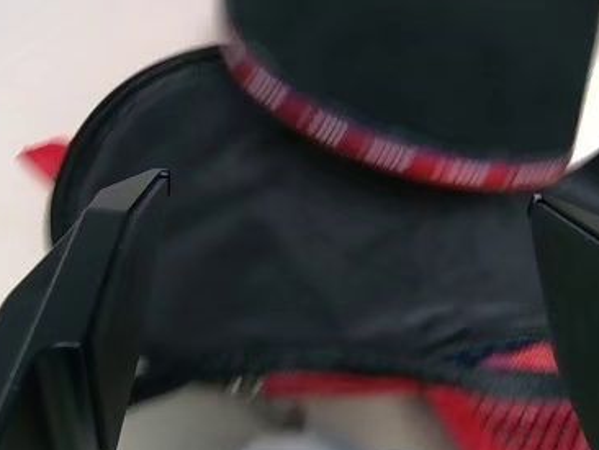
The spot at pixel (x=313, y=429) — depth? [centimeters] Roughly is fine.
23 cm or so.
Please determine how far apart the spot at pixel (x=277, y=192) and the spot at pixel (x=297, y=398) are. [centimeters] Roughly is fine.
That's roughly 8 cm.
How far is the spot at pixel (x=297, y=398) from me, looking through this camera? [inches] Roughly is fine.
It's about 9 in away.
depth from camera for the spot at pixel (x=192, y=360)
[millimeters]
The camera is 230 mm from the spot at pixel (x=192, y=360).
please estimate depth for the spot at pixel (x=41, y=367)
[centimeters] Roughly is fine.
It's roughly 8 cm from the lens.
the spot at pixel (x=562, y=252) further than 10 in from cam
No
